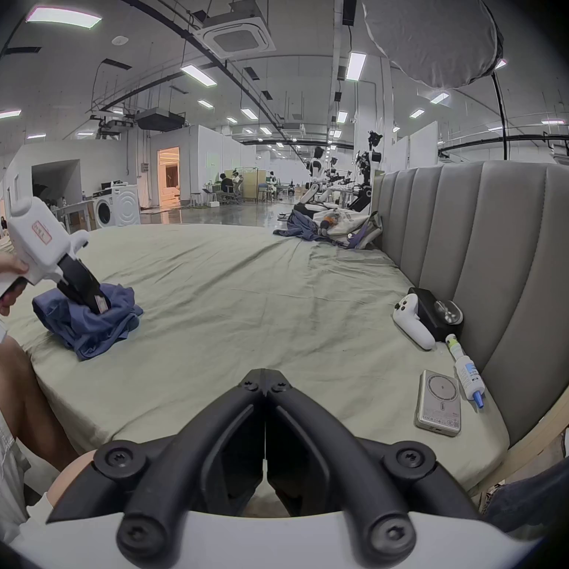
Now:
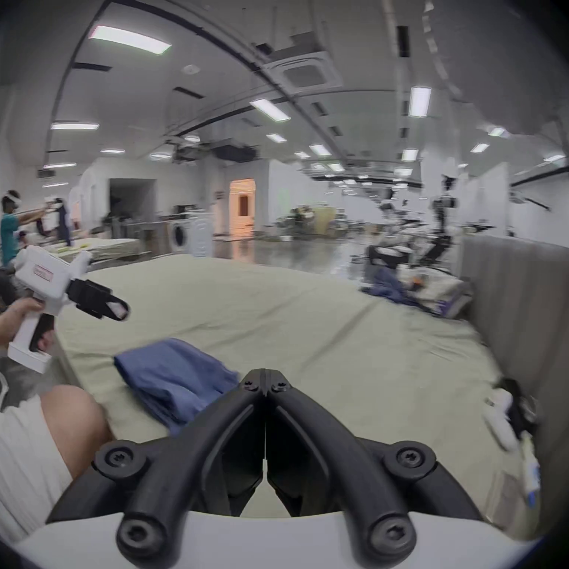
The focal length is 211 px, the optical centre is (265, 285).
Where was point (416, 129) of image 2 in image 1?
[349, 93]
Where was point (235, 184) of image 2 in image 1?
[162, 154]
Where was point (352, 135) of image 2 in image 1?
[284, 99]
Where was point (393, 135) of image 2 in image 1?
[327, 98]
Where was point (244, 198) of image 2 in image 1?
[172, 168]
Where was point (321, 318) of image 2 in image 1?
[227, 254]
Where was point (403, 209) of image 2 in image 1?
[332, 168]
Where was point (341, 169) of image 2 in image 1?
[271, 133]
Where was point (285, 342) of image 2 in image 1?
[188, 274]
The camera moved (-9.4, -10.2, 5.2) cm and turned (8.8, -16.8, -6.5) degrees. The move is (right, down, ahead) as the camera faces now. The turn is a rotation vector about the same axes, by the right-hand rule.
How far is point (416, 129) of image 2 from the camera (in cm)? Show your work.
Match in image 1: (349, 93)
Lens distortion: too large to triangulate
Estimated depth ≈ 408.4 cm
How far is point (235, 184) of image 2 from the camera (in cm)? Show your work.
Match in image 1: (162, 154)
Lens distortion: too large to triangulate
Estimated depth ≈ 721.5 cm
